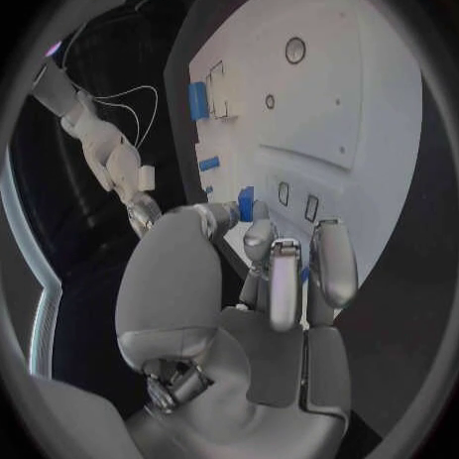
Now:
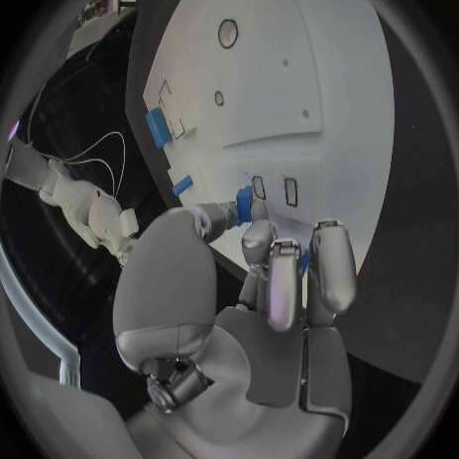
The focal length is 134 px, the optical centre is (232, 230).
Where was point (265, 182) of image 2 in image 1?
[290, 191]
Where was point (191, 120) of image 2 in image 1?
[236, 108]
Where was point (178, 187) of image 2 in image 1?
[203, 164]
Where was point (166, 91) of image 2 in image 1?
[218, 71]
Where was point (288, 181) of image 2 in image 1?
[312, 199]
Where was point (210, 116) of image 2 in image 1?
[256, 113]
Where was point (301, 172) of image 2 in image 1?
[325, 196]
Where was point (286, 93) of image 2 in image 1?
[331, 126]
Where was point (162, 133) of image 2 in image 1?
[200, 107]
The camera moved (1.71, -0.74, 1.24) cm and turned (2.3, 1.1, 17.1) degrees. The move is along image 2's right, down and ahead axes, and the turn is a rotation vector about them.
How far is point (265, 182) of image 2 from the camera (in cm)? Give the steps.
In image 1: (290, 191)
Lens distortion: too large to triangulate
Depth ~ 13.1 cm
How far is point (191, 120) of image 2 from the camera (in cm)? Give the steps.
In image 1: (236, 108)
Lens distortion: too large to triangulate
Depth ~ 14.9 cm
